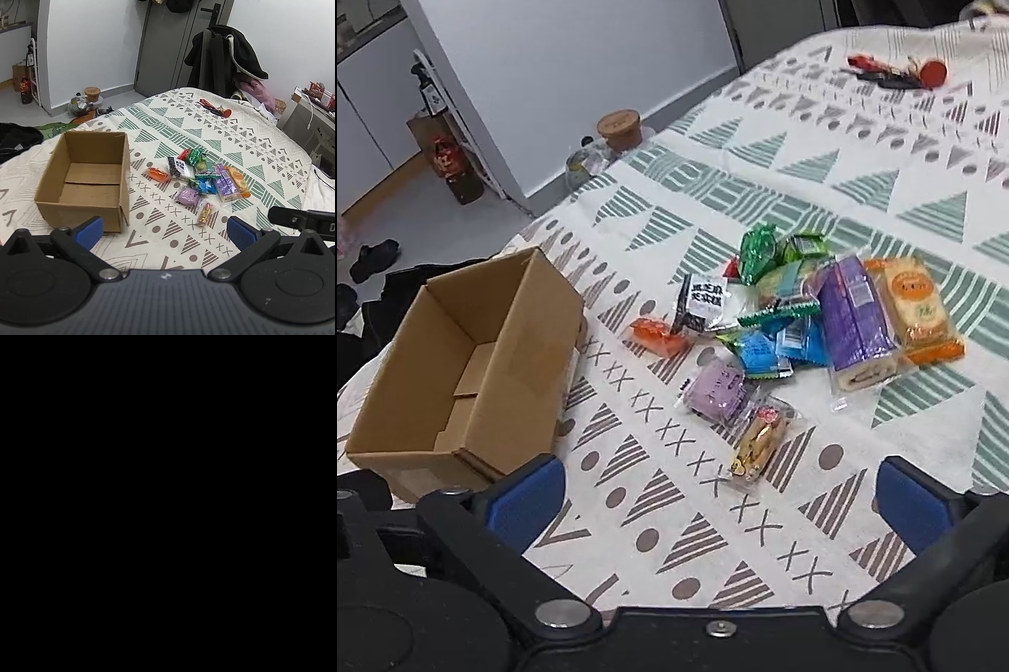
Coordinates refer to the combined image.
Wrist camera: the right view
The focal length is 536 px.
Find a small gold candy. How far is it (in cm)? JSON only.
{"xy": [759, 443], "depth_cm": 33.0}
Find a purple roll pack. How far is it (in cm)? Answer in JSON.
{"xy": [853, 317], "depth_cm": 36.5}
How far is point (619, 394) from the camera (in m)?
0.42
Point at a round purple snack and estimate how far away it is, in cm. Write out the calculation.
Pixel: (719, 392)
Opposite edges: (701, 416), (740, 363)
Apparent size = √((740 − 701)² + (416 − 363)²) = 66 px
Physical size ≈ 4.5 cm
Distance = focal length × physical size / apparent size = 536 × 4.5 / 66 = 36.5 cm
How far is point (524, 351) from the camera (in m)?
0.38
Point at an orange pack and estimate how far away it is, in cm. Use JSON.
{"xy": [917, 306], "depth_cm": 35.4}
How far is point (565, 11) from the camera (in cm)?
130.8
